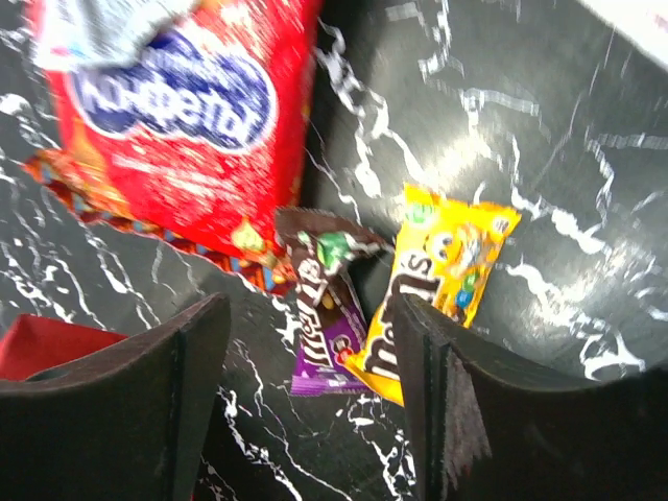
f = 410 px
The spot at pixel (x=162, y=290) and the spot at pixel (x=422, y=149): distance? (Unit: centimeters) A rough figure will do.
22 cm
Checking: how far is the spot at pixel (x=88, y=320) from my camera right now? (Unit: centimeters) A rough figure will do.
35 cm
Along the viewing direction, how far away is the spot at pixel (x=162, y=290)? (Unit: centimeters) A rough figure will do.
32 cm
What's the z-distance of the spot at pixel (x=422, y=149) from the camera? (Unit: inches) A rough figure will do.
9 in
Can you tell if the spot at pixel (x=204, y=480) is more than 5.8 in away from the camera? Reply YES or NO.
YES
